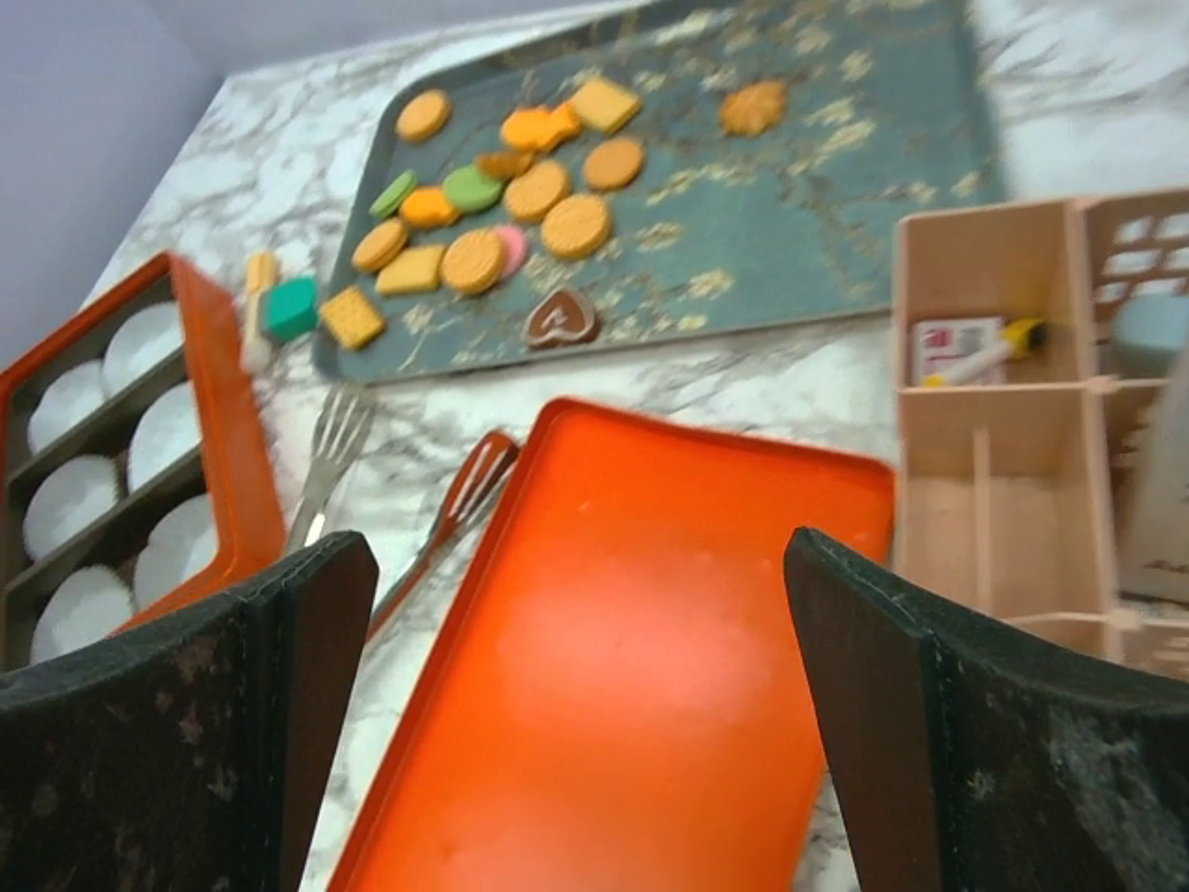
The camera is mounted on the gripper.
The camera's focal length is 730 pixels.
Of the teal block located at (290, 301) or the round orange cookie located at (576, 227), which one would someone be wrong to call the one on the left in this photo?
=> the round orange cookie
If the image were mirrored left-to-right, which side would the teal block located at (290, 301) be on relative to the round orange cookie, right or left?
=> right
